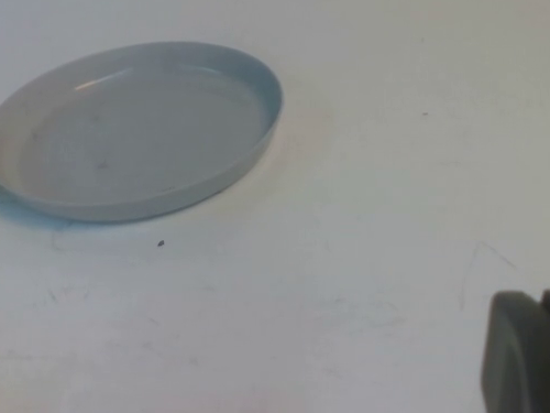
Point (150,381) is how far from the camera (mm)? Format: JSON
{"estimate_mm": 286}

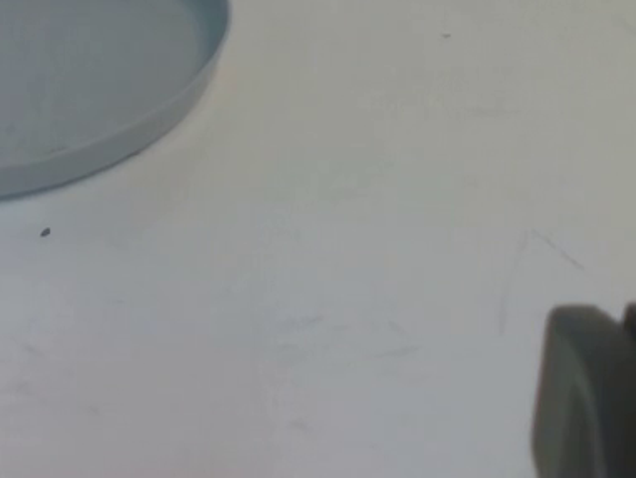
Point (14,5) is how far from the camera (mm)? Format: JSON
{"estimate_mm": 455}

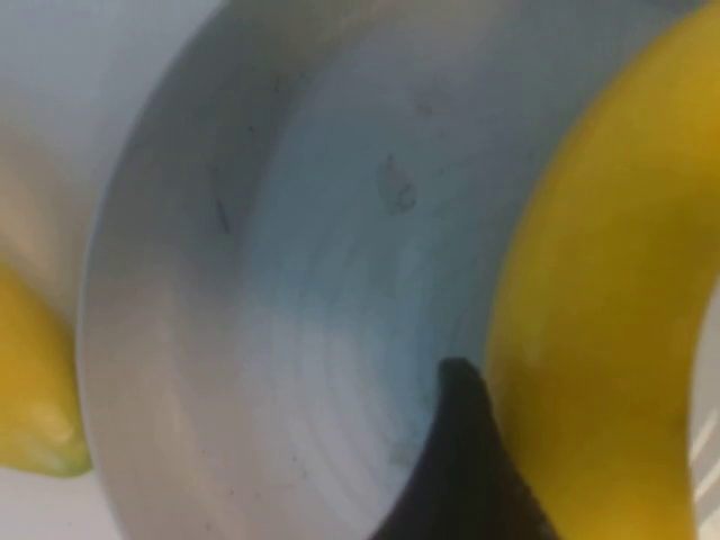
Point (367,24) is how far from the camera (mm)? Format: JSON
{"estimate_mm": 149}

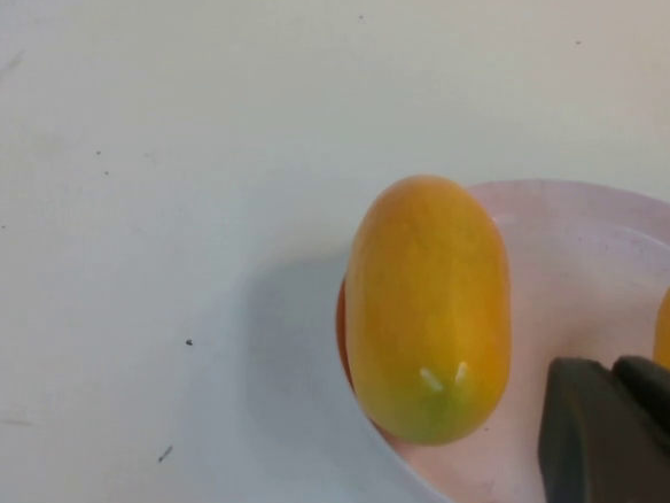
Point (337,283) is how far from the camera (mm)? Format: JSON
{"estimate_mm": 304}

